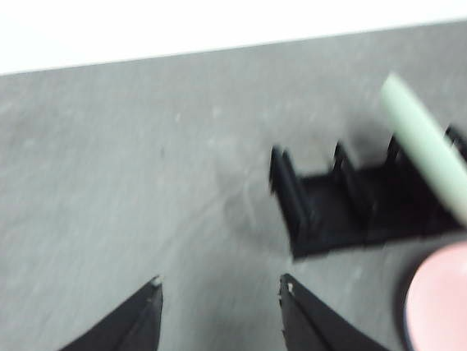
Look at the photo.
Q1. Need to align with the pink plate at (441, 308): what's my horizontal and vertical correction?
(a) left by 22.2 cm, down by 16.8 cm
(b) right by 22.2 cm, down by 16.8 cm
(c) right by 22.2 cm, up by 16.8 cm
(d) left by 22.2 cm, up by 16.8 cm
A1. (b) right by 22.2 cm, down by 16.8 cm

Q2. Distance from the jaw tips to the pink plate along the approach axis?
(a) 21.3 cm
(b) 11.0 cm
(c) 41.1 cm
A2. (a) 21.3 cm

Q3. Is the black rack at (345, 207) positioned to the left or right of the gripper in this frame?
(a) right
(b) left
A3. (a) right

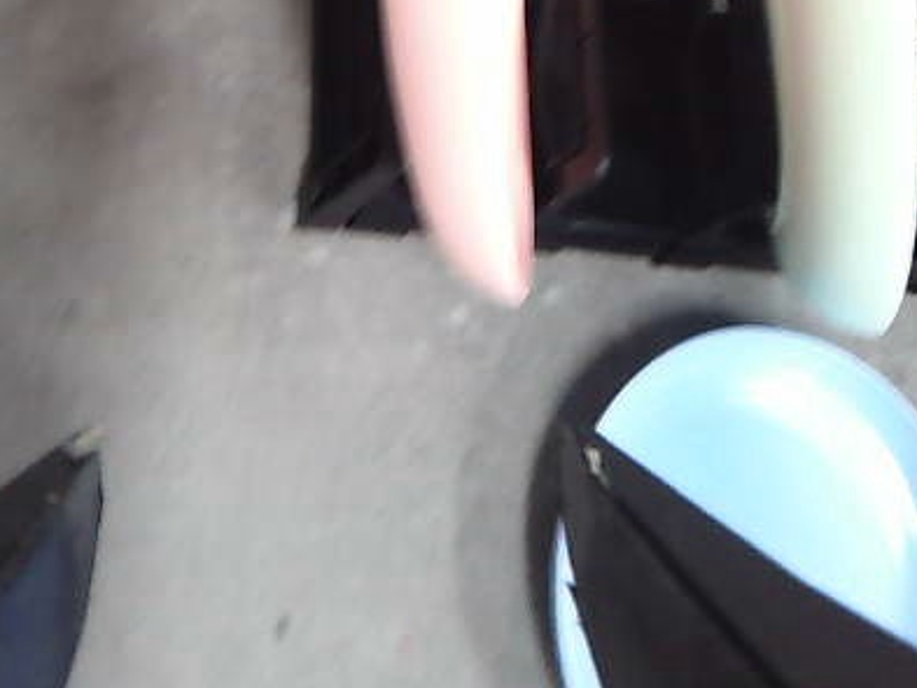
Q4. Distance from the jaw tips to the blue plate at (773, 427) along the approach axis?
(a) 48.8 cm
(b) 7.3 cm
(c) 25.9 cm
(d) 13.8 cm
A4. (c) 25.9 cm

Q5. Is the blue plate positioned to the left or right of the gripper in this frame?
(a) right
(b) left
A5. (a) right

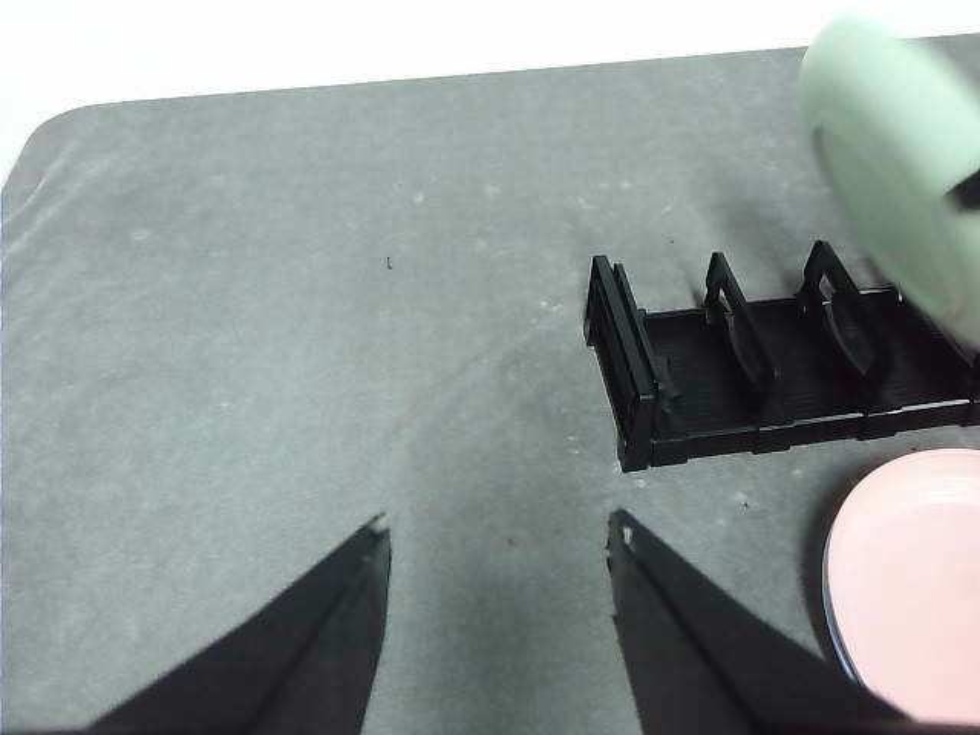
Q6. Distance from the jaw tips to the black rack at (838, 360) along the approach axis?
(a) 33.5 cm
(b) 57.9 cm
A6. (a) 33.5 cm

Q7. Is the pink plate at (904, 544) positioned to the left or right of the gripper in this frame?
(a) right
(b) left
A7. (a) right

